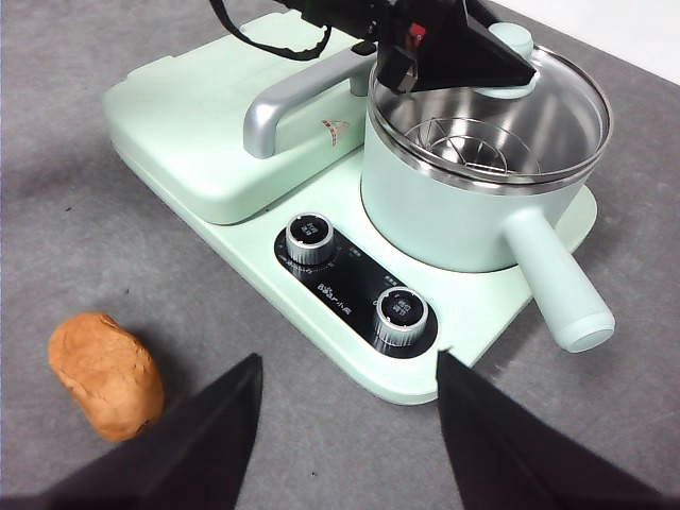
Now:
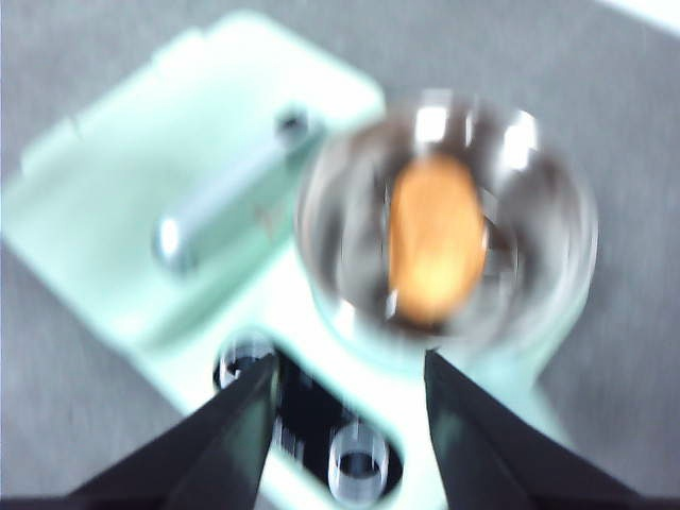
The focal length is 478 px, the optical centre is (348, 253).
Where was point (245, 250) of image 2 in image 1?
[314, 148]
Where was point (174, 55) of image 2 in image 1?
[261, 27]
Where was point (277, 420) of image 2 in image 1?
[328, 279]
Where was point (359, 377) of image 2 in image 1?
[401, 257]
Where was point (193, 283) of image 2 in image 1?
[272, 160]
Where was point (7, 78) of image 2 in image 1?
[101, 53]
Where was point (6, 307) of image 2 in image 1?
[80, 209]
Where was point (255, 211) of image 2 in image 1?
[324, 121]
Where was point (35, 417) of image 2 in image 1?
[96, 291]
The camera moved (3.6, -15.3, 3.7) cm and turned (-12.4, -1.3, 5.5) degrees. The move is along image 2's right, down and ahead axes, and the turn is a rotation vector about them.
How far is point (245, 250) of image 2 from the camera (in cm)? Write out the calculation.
Match in image 1: (314, 148)
Lens distortion: small
With the camera's turn undone = (314, 148) rotated by (12.4, 1.3, -5.5) degrees = (307, 36)
Parallax in y = 36 - 250 = -214 px
Pixels from centre = 36 - 253 = -217 px
Depth = (focal length * move down - pixels from centre * move ahead) / parallax = (478 * (-15.3) - (-217) * 3.7) / (-214) = (-7313.4 - (-802.9)) / (-214) = -6510.5 / (-214) = 30.4 cm
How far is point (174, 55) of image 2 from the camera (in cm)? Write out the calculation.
Match in image 1: (261, 27)
Lens distortion: small
With the camera's turn undone = (261, 27) rotated by (12.4, 1.3, -5.5) degrees = (231, -104)
Parallax in y = -104 - 55 = -159 px
Pixels from centre = -104 - 253 = -357 px
Depth = (focal length * move down - pixels from centre * move ahead) / parallax = (478 * (-15.3) - (-357) * 3.7) / (-159) = (-7313.4 - (-1320.9)) / (-159) = -5992.5 / (-159) = 37.7 cm
